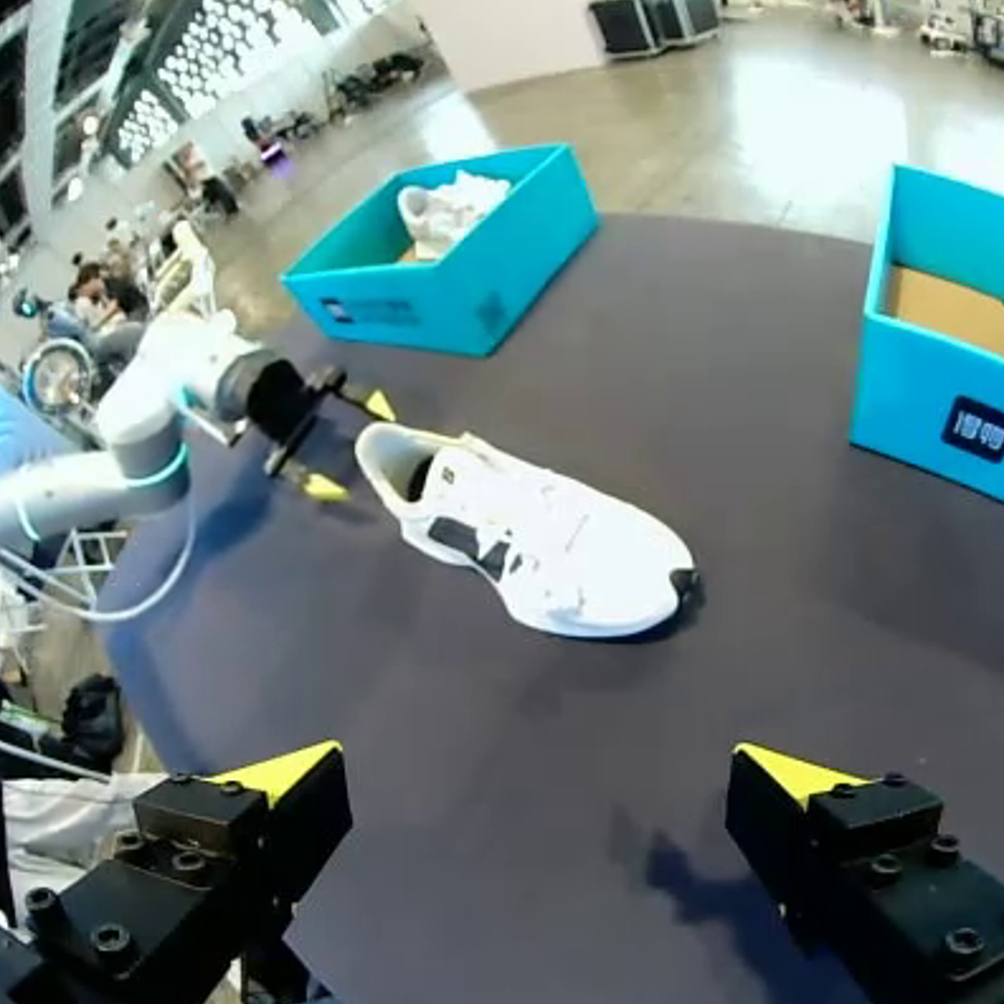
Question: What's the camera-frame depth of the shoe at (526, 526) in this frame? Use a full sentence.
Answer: The distance from the camera to the shoe at (526, 526) is 377mm.

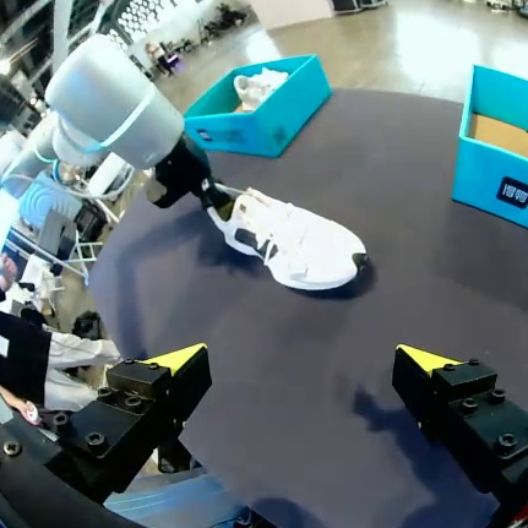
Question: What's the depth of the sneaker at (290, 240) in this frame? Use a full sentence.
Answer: The distance from the camera to the sneaker at (290, 240) is 377mm.

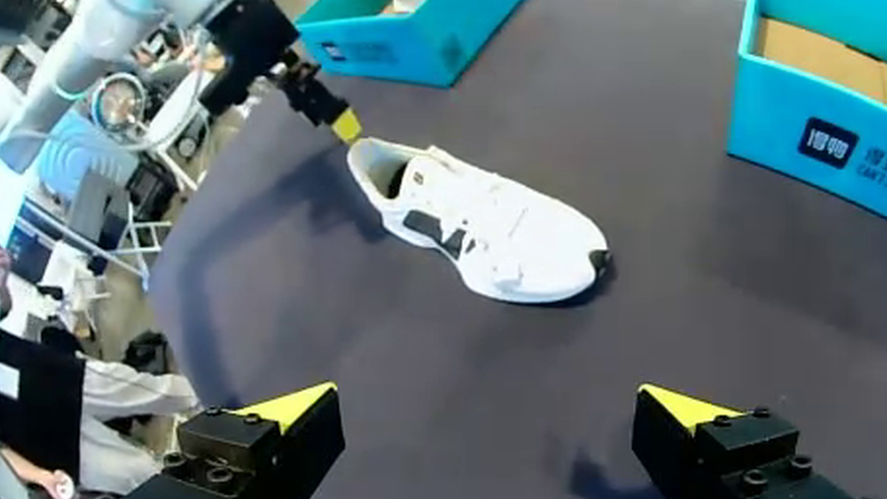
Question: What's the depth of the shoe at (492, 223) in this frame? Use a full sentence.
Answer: The distance from the camera to the shoe at (492, 223) is 381mm.

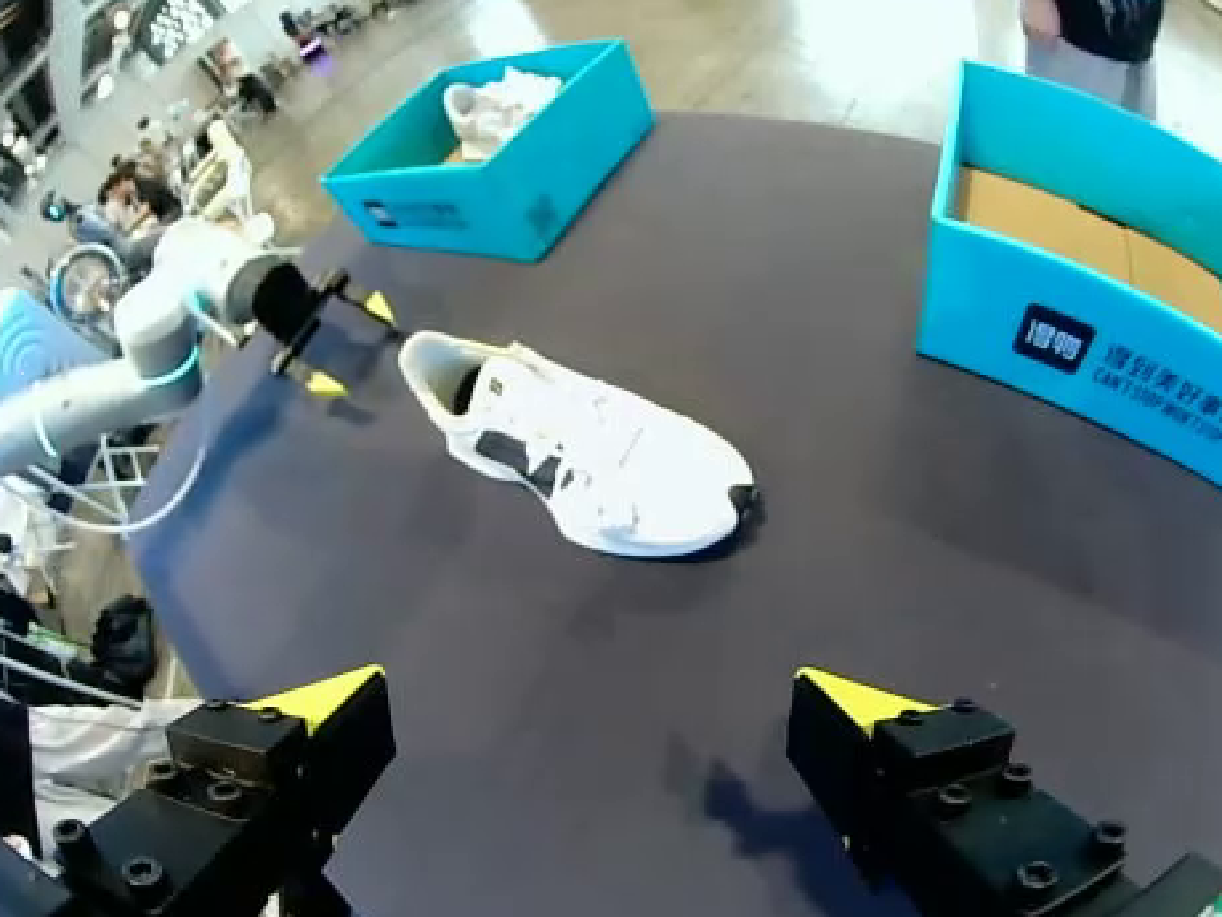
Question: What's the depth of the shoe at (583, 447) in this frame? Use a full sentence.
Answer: The distance from the camera to the shoe at (583, 447) is 379mm.

